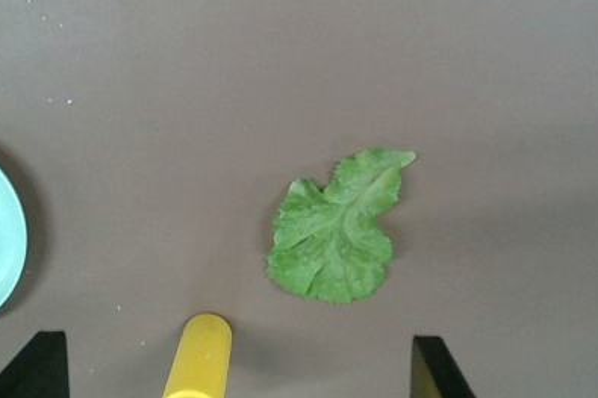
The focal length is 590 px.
Project the centers of the green lettuce leaf at [336, 229] and the yellow squeeze bottle at [197, 383] onto the image's horizontal axis. Which end of the resulting interval, right or left, comes from the green lettuce leaf at [336, 229]? -> right
Hooking the yellow squeeze bottle at [197, 383] and towing it leftward across the picture would take it which way, toward the centre or away from the centre? -> away from the centre
With y growing downward, would a filter keeping objects whose y is smaller than the y of the yellow squeeze bottle at [197, 383] keep the green lettuce leaf at [336, 229]? -> yes
